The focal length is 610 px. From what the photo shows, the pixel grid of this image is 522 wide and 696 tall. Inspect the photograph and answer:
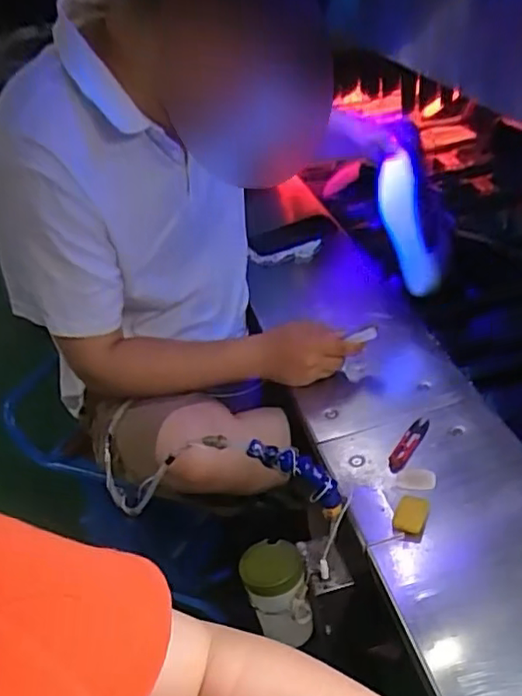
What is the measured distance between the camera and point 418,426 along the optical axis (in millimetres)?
811

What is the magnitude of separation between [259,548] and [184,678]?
421mm

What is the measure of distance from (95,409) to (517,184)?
108.8 cm

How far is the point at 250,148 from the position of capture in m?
1.281

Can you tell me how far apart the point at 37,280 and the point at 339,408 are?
1.411ft

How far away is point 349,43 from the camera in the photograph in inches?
43.61

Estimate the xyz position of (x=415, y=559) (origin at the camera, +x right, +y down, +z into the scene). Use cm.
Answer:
(17.1, 23.2, 62.9)

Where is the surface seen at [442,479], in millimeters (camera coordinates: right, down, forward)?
(225, 164, 729)

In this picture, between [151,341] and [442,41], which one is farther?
[442,41]

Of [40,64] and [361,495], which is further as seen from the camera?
[40,64]

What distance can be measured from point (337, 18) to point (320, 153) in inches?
7.78

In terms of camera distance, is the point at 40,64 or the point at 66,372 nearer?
the point at 40,64

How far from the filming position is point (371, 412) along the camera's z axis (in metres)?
0.852

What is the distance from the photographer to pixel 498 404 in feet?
2.952

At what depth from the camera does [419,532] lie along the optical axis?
648 mm

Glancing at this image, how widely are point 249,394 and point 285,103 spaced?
0.489 metres

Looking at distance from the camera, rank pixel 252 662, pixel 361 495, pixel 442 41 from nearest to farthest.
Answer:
pixel 252 662 → pixel 361 495 → pixel 442 41

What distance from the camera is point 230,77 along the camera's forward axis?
3.952 feet

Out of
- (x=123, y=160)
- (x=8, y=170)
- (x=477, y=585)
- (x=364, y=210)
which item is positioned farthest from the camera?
(x=364, y=210)

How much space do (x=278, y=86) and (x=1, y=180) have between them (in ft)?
1.665

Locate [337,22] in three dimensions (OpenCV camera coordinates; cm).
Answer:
(12.0, -44.6, 107.3)

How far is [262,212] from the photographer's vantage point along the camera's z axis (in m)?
1.567

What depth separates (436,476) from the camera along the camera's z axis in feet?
2.414
